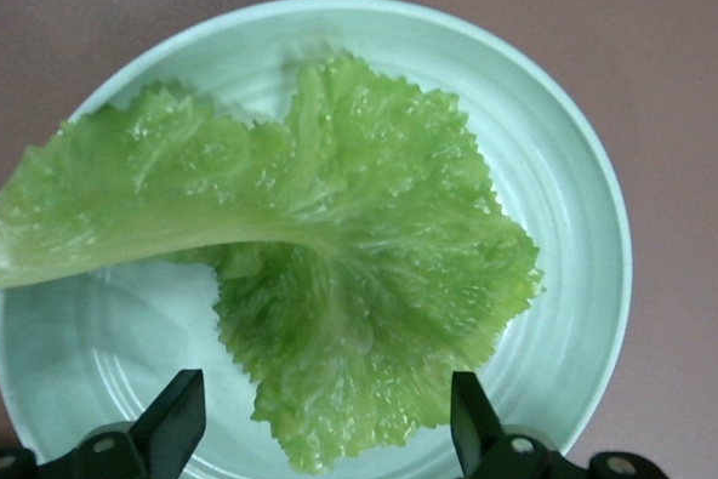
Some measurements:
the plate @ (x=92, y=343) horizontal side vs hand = left
